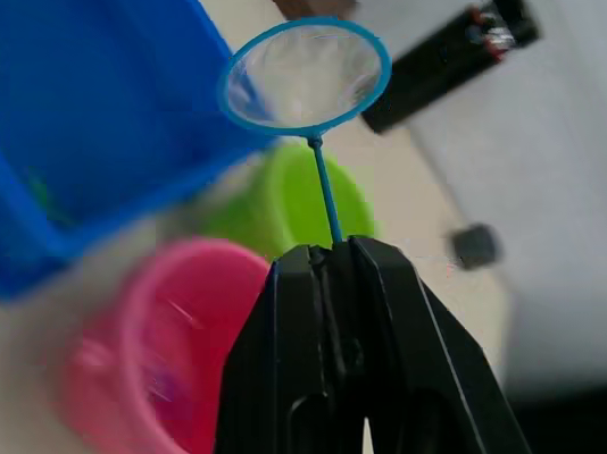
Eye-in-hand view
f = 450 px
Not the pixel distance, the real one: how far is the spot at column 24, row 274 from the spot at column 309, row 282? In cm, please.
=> 19.8 cm.
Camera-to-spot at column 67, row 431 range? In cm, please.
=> 22.2 cm.
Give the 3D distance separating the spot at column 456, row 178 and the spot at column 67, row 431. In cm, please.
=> 65.8 cm.
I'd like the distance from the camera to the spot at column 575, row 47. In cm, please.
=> 58.0 cm.
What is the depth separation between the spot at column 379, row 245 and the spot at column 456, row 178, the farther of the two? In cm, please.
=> 64.8 cm.
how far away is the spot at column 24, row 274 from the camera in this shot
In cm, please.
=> 21.4 cm.
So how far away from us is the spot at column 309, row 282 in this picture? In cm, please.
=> 7.2 cm.
